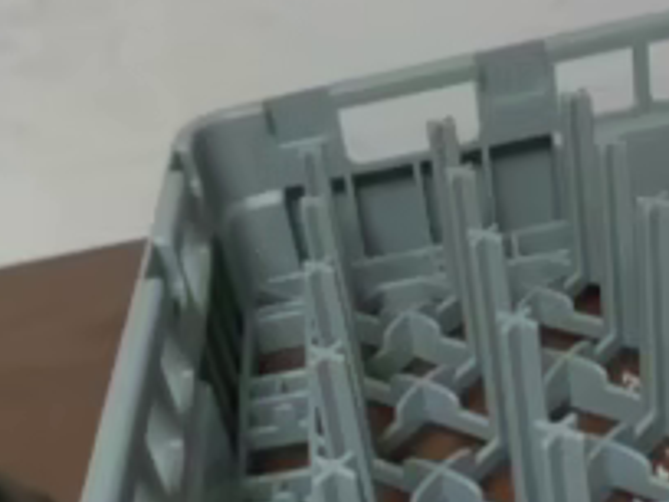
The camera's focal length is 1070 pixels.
Operator: Pixel (x=214, y=27) and pixel (x=244, y=237): which is further from the camera?
Robot: Farther: pixel (x=214, y=27)
Operator: Can you measure pixel (x=244, y=237) to pixel (x=234, y=113)?
Robot: ~5.5 centimeters
Operator: How far would I have to move to get from pixel (x=601, y=8) to pixel (x=352, y=162) in a straight line?
Robot: My estimate is 17.5 centimeters.
Operator: Which one is deeper in the image, pixel (x=139, y=336) or pixel (x=601, y=8)?
Robot: Looks like pixel (x=601, y=8).
Operator: Need depth of pixel (x=290, y=405) from the camera.
Robot: Looks like 41.8 centimeters.
Operator: Could you estimate how far pixel (x=352, y=162) is from the camera?
Robot: The camera is 48.8 centimeters from pixel (x=352, y=162).
